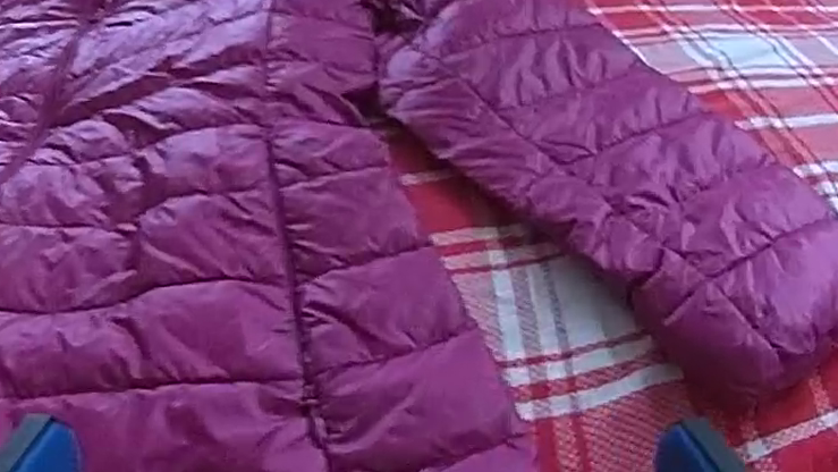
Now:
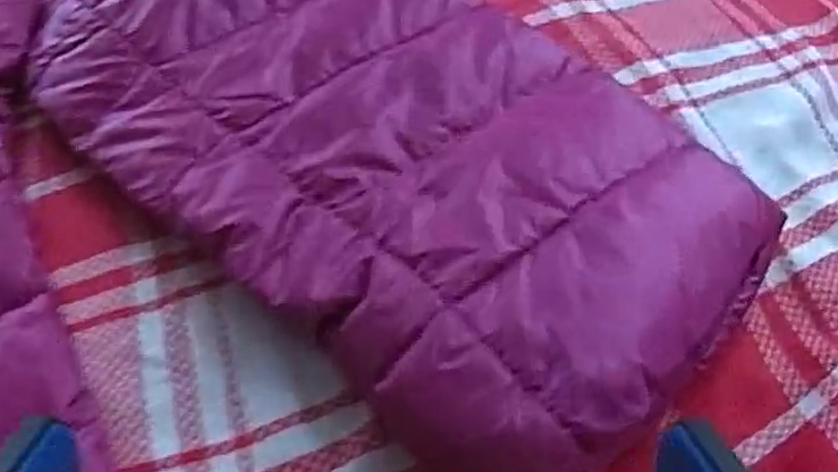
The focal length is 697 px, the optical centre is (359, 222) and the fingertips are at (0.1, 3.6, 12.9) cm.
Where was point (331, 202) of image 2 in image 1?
[630, 216]
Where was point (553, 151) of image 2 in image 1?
[762, 205]
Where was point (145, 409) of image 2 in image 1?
[500, 329]
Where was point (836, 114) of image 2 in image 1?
out of view
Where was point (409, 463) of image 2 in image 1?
[676, 374]
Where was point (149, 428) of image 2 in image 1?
[503, 341]
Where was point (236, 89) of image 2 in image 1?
[556, 137]
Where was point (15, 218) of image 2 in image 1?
[400, 193]
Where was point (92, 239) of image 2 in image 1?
[453, 218]
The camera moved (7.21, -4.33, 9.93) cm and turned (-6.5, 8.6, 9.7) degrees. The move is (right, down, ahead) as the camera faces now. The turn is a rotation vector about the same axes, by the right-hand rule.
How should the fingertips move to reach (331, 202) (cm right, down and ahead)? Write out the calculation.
In image 1: (630, 216)
Lens distortion: too large to triangulate
Depth by eye ≈ 17.8 cm
Right of the camera = (x − centre x) × depth ÷ focal length = (331 − 359) × 17.8 ÷ 697 = -0.7 cm
Down from the camera = (y − centre y) × depth ÷ focal length = (202 − 222) × 17.8 ÷ 697 = -0.5 cm
From the fingertips = (right, down, depth) − fingertips = (-0.7, -0.5, 17.8) − (0.1, 3.6, 12.9) = (-0.8, -4.1, 4.9) cm
If I closed now, would that point be between the fingertips? no
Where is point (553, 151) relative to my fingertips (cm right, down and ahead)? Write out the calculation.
In image 1: (762, 205)
Lens distortion: too large to triangulate
Depth by eye ≈ 17.7 cm
Right of the camera ≈ 5.1 cm
Down from the camera ≈ -1.9 cm
From the fingertips = (right, down, depth) − fingertips = (5.1, -1.9, 17.7) − (0.1, 3.6, 12.9) = (5.0, -5.5, 4.8) cm
If I closed now, would that point be between the fingertips? no
